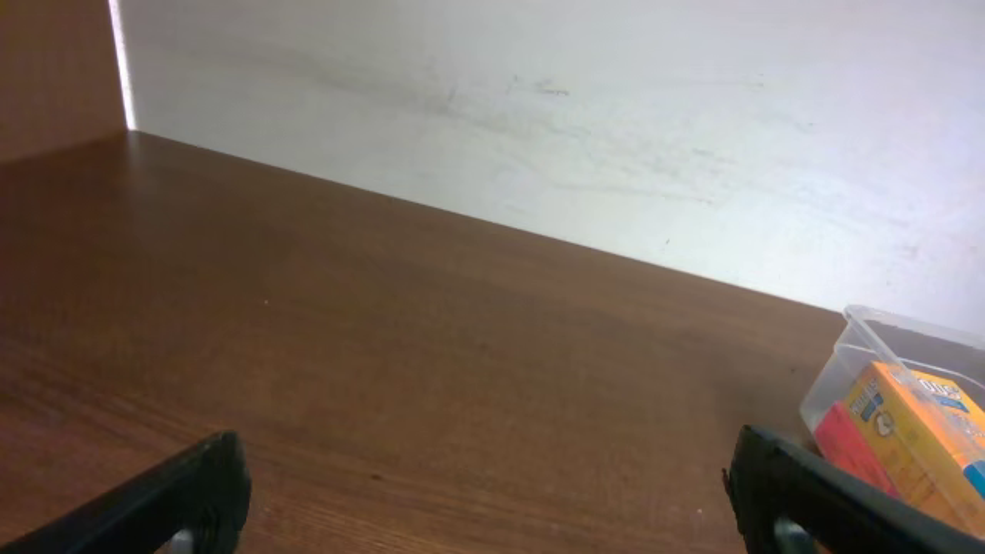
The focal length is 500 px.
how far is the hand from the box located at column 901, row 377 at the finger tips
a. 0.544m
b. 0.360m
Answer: b. 0.360m
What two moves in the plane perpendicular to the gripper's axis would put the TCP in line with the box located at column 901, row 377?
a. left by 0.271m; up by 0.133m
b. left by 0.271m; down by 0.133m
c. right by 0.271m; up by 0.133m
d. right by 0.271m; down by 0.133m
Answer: d. right by 0.271m; down by 0.133m
